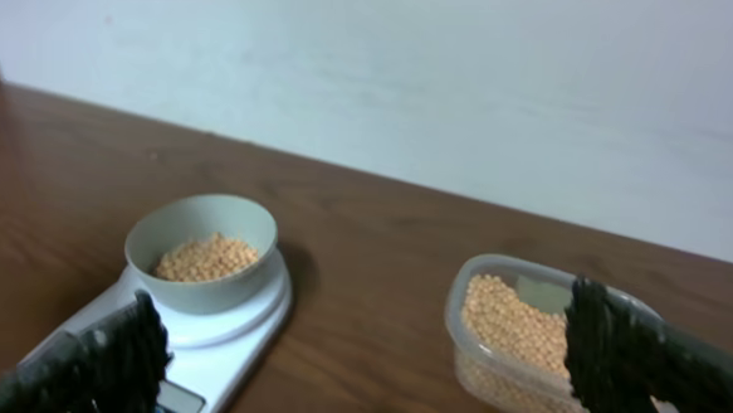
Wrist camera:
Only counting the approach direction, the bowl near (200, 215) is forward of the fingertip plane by 26.5 centimeters.
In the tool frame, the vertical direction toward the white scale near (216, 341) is down.
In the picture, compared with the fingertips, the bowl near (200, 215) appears higher.
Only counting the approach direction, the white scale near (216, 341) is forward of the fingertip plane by 16.1 centimeters.
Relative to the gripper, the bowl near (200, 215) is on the left.
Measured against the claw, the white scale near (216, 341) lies left.
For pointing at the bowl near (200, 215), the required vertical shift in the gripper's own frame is down.
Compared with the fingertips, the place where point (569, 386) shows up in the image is lower.
